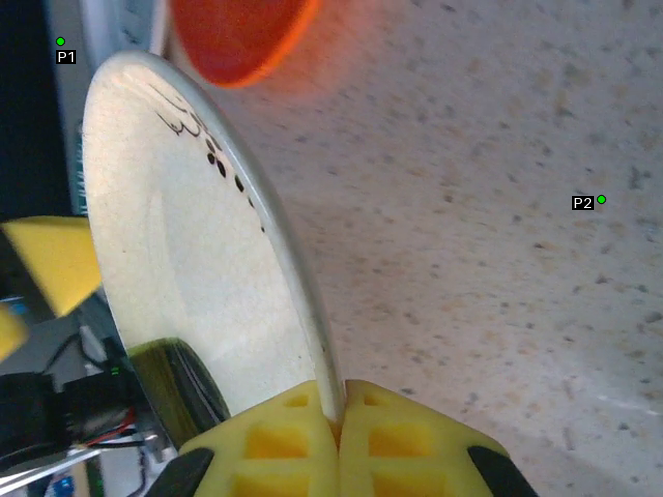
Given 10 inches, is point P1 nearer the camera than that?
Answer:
no
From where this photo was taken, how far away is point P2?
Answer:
3.7 inches
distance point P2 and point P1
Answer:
25.8 inches
